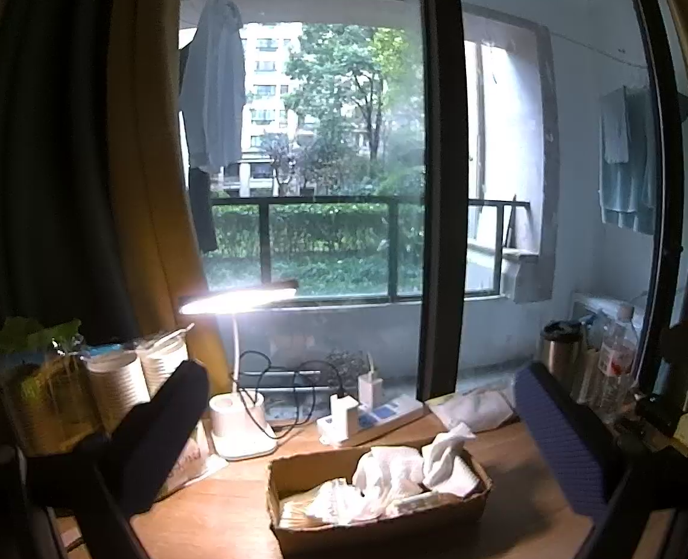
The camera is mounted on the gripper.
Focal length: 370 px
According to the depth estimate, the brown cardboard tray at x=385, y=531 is 35 centimetres from the camera.
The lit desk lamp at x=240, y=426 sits 56 centimetres from the camera.
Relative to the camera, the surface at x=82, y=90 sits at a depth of 38 centimetres.
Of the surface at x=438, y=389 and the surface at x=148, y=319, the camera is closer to the surface at x=148, y=319.
